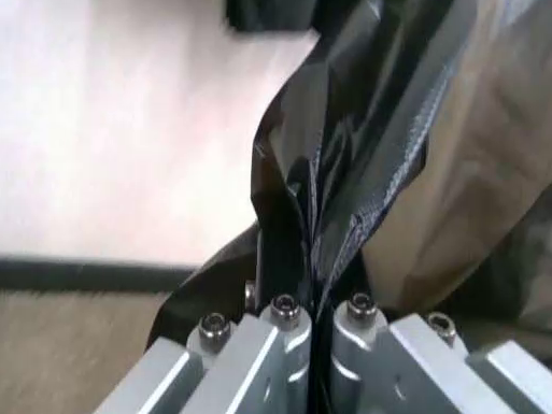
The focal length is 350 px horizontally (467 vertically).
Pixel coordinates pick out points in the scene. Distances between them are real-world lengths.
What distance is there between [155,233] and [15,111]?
21.8cm

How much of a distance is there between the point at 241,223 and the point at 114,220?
195mm

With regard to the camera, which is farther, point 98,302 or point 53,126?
point 98,302

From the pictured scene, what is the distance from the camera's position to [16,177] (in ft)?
1.218

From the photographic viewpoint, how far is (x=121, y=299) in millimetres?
552

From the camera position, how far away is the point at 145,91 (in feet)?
1.221

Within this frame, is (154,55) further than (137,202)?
No

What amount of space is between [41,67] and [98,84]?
0.049 meters

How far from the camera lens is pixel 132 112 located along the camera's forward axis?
0.380 metres

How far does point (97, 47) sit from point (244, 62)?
15.2 cm

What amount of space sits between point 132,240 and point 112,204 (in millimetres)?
67

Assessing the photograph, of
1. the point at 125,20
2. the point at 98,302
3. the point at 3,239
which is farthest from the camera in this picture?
the point at 98,302

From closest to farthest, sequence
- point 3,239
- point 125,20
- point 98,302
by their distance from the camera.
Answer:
point 125,20, point 3,239, point 98,302

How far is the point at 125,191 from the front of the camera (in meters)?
0.441

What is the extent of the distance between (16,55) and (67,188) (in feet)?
0.433

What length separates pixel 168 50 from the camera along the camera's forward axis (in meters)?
0.355

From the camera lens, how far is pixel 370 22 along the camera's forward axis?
0.385 feet

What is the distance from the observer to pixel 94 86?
34.7 cm

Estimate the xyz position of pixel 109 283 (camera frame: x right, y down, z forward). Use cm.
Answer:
(-25.4, 8.8, 52.7)

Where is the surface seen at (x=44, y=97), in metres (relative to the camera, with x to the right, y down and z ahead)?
(-0.223, -0.079, 0.334)

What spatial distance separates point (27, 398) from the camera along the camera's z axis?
1.357 feet

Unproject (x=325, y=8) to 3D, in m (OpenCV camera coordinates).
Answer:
(0.049, -0.146, 0.345)

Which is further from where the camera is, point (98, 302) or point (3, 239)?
point (98, 302)
